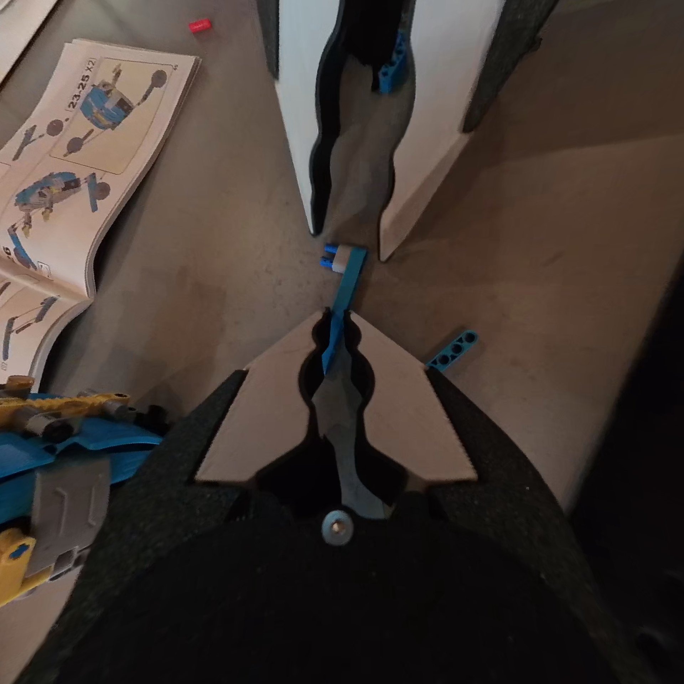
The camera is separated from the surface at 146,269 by 19.0 centimeters.
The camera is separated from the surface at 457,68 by 8.8 centimeters.
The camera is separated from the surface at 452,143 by 10.0 centimeters.
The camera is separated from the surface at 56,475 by 10.2 centimeters.
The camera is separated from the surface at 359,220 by 16.4 centimeters.
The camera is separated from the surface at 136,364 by 18.2 centimeters.
